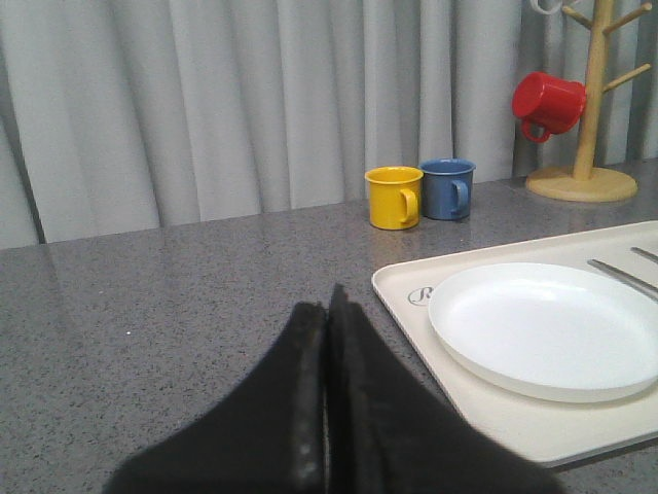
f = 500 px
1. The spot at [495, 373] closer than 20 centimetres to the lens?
no
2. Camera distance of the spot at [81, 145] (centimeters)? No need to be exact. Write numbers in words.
sixty-seven centimetres
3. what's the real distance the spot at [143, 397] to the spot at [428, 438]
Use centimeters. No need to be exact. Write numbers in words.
thirty-seven centimetres
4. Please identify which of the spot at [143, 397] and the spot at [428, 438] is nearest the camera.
the spot at [428, 438]
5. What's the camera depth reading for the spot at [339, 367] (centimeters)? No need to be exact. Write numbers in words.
ten centimetres
